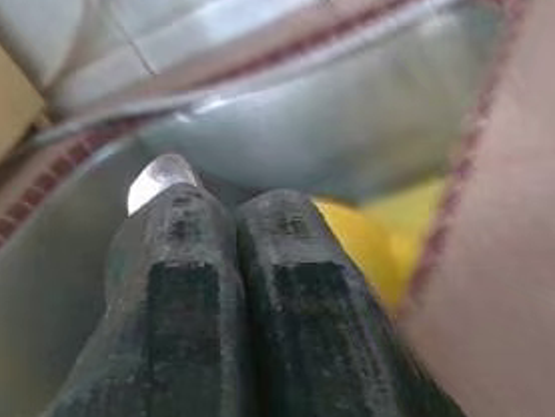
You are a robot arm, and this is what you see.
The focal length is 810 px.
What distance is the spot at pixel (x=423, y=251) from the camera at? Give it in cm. 27.4cm
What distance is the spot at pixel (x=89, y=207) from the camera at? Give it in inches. 25.0in
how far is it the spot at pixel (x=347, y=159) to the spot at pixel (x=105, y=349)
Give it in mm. 493mm
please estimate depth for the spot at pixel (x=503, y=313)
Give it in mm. 226mm
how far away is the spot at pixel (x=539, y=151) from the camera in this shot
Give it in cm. 27.9cm
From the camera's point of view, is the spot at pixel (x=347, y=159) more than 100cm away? no
